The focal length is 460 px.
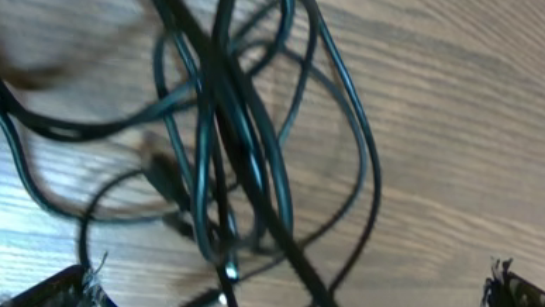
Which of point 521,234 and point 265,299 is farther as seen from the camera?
point 521,234

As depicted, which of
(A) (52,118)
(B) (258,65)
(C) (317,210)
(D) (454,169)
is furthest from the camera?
(D) (454,169)

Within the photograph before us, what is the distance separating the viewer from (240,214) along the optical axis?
0.29 m

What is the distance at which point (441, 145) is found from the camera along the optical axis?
0.34 metres

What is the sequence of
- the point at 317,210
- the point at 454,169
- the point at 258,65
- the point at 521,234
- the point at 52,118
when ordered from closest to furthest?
the point at 52,118, the point at 258,65, the point at 317,210, the point at 454,169, the point at 521,234

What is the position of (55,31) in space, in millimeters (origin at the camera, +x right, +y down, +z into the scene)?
(-96, -54, 205)

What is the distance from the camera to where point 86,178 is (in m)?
0.24

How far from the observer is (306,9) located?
24.8 cm

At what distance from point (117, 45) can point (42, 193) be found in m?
0.08

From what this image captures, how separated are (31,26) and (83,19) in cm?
2.1

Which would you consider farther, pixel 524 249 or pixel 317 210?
pixel 524 249

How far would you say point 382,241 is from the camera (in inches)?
14.02

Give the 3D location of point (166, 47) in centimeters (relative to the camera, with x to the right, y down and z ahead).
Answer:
(-5.2, -5.3, 22.7)

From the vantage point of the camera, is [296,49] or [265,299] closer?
[296,49]

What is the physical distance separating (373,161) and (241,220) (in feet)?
0.33

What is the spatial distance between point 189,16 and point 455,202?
0.27 meters

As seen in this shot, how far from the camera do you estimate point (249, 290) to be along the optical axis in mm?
320

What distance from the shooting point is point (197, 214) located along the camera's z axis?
26.0 cm

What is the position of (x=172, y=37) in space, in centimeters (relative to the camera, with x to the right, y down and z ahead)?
(-4.9, -5.7, 22.6)

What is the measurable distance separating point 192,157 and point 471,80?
0.21 metres

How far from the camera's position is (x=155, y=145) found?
247 millimetres

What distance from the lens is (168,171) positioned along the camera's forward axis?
0.842 ft

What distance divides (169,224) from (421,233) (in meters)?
0.21
